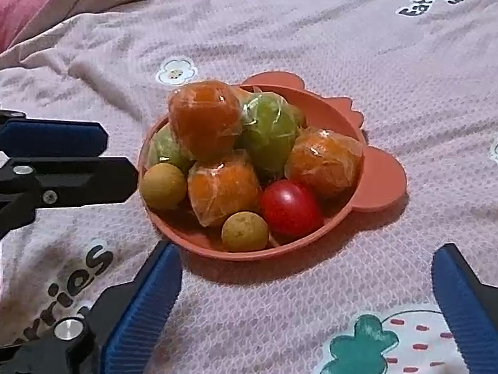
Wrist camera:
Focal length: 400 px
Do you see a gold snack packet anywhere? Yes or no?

No.

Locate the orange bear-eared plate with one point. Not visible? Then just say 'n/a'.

375,183

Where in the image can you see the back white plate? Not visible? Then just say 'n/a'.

n/a

